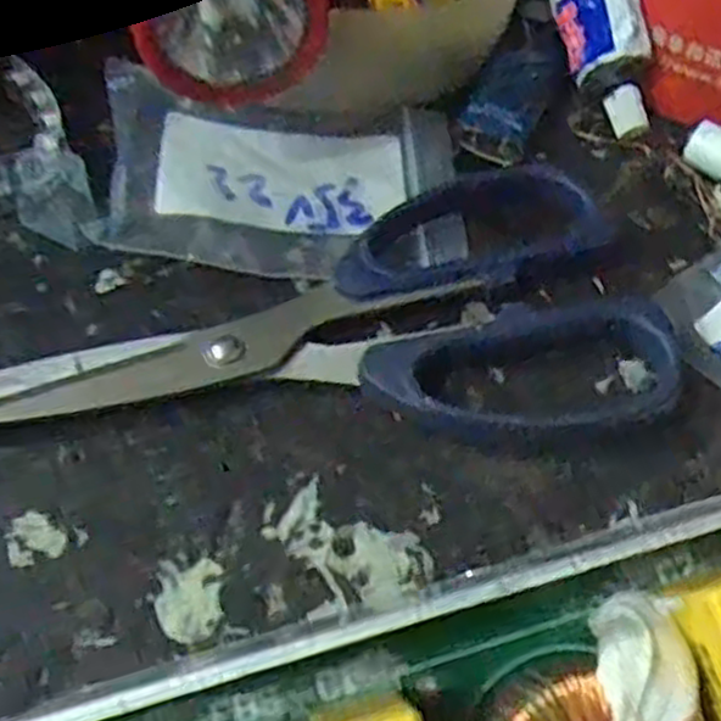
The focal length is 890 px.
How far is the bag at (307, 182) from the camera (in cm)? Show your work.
Edge pixels: (113, 170), (466, 229)
Actual size ≈ 10.2 cm
Size in the image = √((466 − 113)² + (229 − 170)²) = 358 px
Distance from the camera = focal length × actual size / size in the image = 890 × 10.2 / 358 = 25.4 cm
